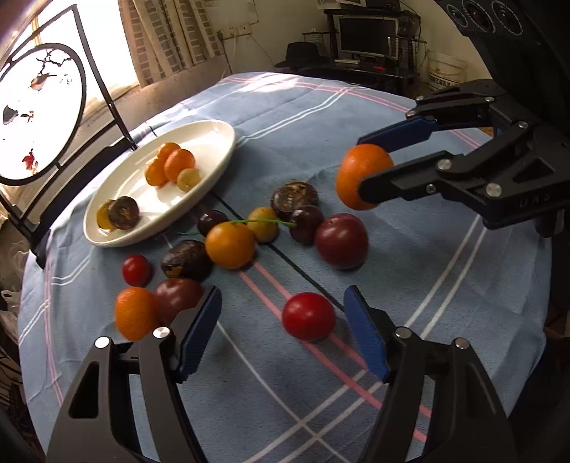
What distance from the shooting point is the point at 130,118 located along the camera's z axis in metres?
0.79

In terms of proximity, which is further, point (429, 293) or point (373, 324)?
point (429, 293)

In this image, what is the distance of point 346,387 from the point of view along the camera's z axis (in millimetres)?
103

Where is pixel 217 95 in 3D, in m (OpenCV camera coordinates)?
(-0.183, -0.397, 0.517)

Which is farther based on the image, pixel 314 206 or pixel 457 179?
pixel 314 206

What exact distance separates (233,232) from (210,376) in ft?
0.35

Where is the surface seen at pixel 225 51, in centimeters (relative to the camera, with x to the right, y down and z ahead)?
(-30.7, -99.8, 85.7)

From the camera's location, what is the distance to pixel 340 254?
0.449ft

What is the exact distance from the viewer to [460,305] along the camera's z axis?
0.11 m

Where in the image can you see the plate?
[143, 185]

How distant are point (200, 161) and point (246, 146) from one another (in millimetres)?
68

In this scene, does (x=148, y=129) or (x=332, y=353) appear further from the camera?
(x=148, y=129)

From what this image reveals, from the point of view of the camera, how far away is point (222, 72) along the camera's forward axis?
93.1 cm

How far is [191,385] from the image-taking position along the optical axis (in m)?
0.12

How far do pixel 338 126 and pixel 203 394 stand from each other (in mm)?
345

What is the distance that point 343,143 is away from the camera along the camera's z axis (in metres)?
0.26

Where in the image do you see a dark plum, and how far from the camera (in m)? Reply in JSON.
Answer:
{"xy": [340, 240], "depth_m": 0.136}

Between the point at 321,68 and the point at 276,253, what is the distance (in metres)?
1.15

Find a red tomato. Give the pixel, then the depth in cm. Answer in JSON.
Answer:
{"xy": [308, 321], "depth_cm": 11.4}

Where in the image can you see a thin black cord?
(295, 266)

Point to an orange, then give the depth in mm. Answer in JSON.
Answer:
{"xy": [230, 244], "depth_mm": 154}

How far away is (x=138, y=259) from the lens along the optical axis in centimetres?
17.4
